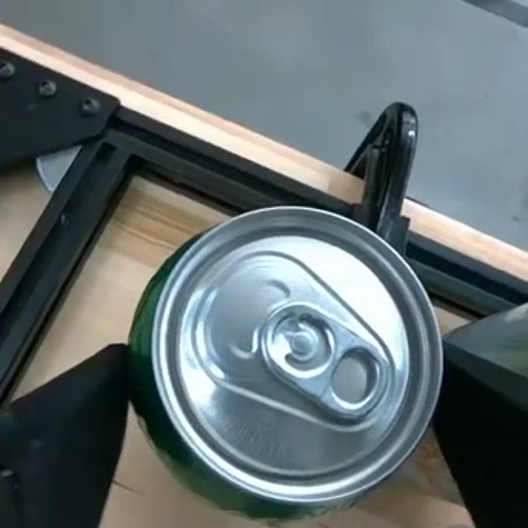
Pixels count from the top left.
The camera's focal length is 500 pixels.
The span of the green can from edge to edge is 0.061 m.
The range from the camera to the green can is 0.093 m.
